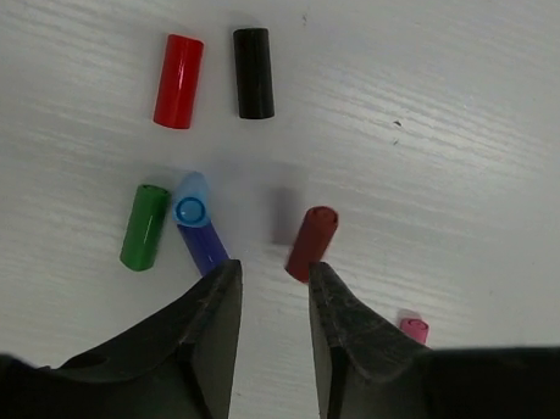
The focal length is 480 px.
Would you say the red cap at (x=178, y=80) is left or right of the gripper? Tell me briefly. Left, no doubt.
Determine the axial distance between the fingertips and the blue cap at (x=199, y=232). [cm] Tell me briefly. 3 centimetres or so.
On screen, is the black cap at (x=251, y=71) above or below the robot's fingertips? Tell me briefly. The black cap at (x=251, y=71) appears above the robot's fingertips in the photo.
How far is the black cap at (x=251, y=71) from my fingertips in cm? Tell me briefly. roughly 7 centimetres
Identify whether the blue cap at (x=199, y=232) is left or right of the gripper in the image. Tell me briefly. For the blue cap at (x=199, y=232), it's left.
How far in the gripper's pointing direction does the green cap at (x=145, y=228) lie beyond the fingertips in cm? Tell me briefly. Estimated 2 centimetres.
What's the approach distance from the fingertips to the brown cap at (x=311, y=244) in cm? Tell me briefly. It's 3 centimetres.
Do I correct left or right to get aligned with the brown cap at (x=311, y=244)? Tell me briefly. Confirmed: right.
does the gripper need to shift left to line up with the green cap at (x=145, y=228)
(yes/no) yes
